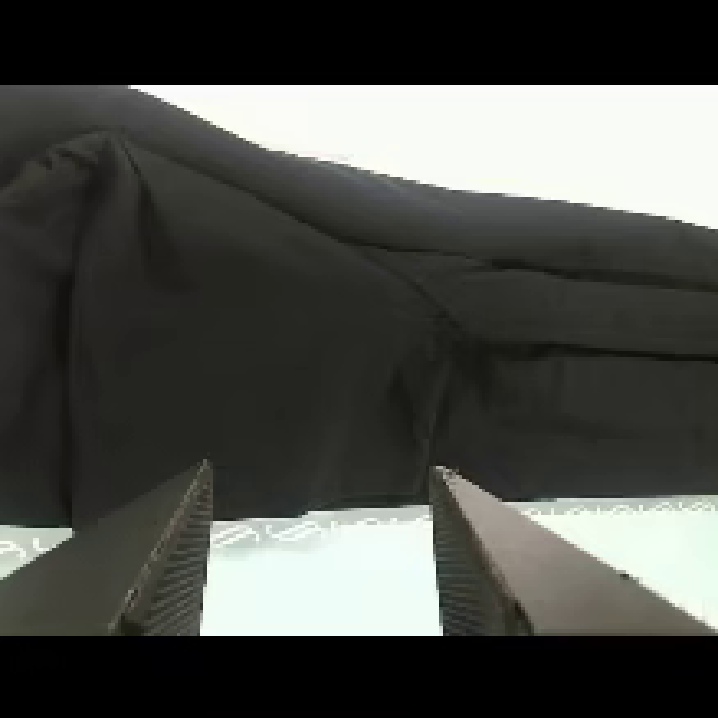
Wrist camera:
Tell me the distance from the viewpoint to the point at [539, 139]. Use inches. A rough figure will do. 18 in.
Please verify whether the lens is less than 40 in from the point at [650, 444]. Yes.
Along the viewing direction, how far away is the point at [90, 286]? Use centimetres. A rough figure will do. 33 cm.
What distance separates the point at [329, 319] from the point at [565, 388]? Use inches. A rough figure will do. 6 in.
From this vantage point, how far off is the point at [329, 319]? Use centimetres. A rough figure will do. 38 cm.
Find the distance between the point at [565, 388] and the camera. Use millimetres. 444 mm.
